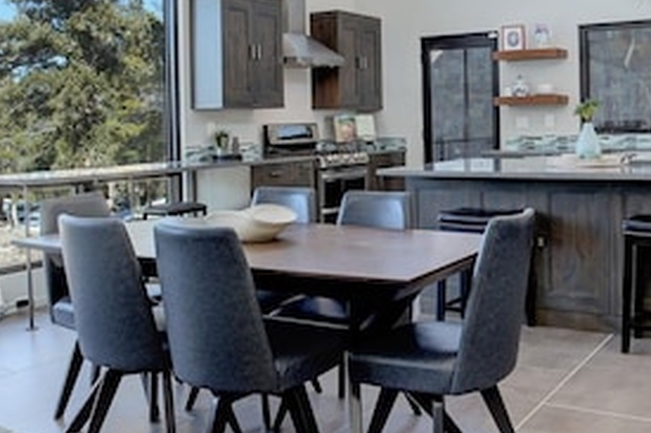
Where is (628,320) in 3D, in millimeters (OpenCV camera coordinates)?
(1610, 553, 4046)

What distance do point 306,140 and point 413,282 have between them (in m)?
5.14

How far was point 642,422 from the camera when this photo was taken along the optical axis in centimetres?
317

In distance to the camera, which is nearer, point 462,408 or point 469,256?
point 469,256

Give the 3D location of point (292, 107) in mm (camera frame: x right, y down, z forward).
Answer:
(-316, -1110, 7916)

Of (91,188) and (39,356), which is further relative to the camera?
(91,188)

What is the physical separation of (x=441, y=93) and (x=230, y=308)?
6106 millimetres

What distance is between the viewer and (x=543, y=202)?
4558 millimetres

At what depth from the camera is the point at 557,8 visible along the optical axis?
7.39 m

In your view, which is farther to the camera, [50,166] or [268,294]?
[50,166]

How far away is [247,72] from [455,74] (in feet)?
7.86

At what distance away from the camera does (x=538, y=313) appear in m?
4.64

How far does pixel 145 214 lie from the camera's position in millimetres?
5869

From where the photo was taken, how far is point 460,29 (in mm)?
7989

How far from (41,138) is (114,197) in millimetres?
739

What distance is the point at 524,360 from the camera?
402 cm

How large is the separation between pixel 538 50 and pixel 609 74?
72 centimetres

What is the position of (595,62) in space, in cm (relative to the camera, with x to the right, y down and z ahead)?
(263, -149, 723)

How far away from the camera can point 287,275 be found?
2.74 m

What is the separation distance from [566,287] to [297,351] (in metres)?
2.33

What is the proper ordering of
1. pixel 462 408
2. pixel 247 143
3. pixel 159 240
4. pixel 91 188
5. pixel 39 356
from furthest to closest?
pixel 247 143 → pixel 91 188 → pixel 39 356 → pixel 462 408 → pixel 159 240

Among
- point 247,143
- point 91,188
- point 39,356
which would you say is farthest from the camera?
point 247,143

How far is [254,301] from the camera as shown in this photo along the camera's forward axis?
257 centimetres
